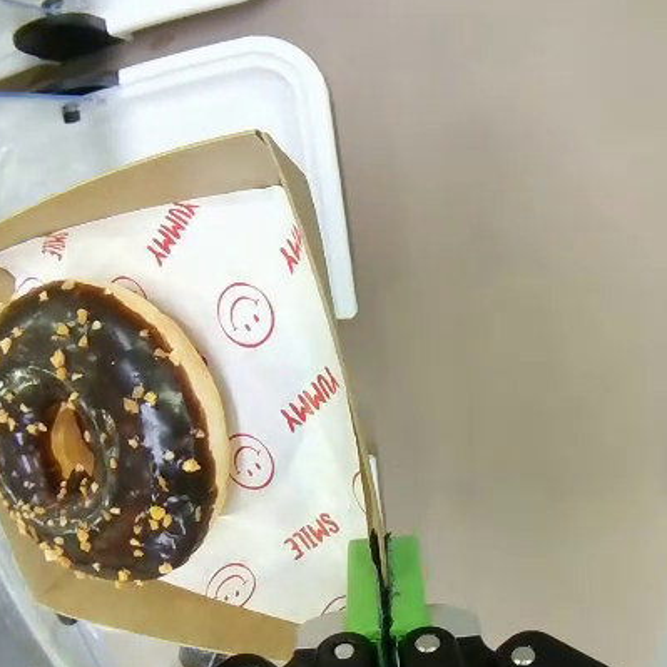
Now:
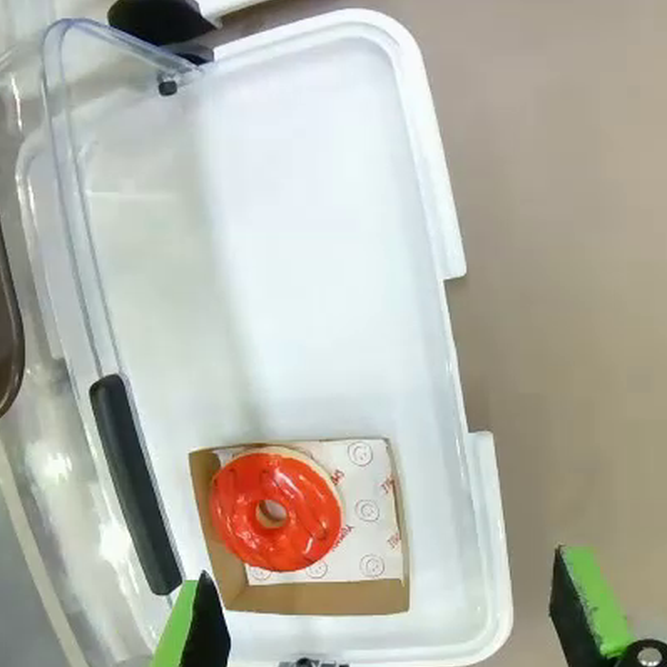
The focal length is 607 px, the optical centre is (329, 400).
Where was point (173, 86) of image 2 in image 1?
[77, 114]
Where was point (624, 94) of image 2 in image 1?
[537, 137]
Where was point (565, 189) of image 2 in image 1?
[462, 232]
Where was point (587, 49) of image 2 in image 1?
[504, 86]
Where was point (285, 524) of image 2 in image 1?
hidden
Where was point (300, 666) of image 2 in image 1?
hidden
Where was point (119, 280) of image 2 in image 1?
hidden
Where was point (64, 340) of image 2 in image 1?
out of view
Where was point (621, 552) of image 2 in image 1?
[493, 562]
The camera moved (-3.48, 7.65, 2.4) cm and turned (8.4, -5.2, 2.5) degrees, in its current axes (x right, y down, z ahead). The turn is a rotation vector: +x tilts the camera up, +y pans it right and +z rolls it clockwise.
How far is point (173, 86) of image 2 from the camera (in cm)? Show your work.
Match in image 1: (77, 114)
Lens distortion: too large to triangulate
Estimated depth ≈ 33.7 cm
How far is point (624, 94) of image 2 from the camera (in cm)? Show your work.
Match in image 1: (537, 137)
Lens distortion: too large to triangulate
Estimated depth ≈ 32.2 cm
